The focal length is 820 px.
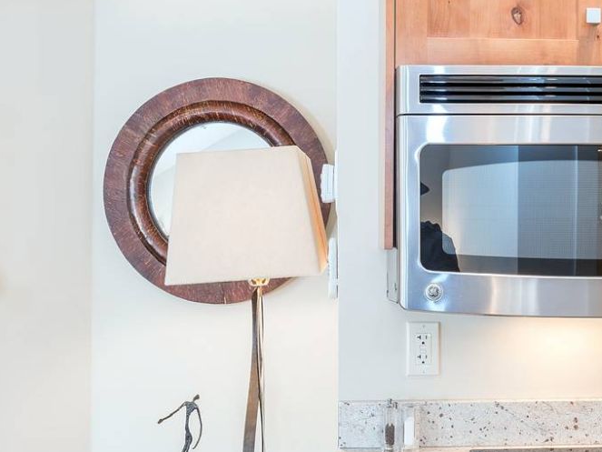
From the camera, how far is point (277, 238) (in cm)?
176

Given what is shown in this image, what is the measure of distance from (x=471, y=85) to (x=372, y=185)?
38 cm

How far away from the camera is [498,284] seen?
1.33 m

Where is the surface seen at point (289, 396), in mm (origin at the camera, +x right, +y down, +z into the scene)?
(-29, 591, 2885)

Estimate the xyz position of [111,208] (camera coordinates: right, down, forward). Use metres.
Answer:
(-0.63, -0.06, 2.90)

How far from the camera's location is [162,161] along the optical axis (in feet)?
9.49

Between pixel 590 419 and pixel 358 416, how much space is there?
48cm

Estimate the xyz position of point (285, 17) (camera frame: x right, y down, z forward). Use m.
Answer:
(-0.04, -0.73, 2.91)

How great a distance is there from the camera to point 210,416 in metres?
2.95

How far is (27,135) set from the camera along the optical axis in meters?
2.84

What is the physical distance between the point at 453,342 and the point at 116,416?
168 centimetres

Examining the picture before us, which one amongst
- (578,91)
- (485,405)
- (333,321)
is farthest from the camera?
(333,321)

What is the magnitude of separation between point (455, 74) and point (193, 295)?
1.68 m

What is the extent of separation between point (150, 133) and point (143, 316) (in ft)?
2.08

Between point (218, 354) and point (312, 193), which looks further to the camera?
point (218, 354)

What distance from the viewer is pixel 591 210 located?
1317mm

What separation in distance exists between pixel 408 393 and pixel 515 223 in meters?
0.51

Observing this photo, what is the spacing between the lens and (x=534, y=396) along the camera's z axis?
1668 mm

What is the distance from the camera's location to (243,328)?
290cm

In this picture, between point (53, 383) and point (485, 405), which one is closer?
point (485, 405)

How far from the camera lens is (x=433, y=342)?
1665 millimetres

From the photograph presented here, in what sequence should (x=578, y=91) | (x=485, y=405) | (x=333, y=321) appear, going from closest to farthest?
(x=578, y=91)
(x=485, y=405)
(x=333, y=321)

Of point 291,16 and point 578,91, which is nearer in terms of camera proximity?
point 578,91
